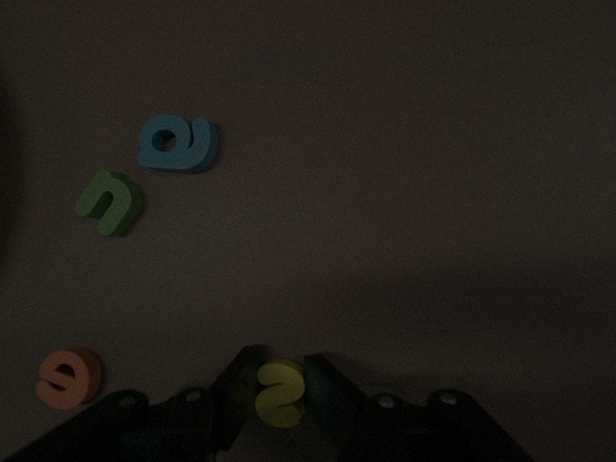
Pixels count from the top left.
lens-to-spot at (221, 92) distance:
16.7 cm.
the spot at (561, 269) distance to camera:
14.0 cm.
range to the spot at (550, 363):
13.9 cm.
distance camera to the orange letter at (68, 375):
16.3 cm.
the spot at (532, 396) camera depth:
13.9 cm.
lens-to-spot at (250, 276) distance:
16.0 cm.
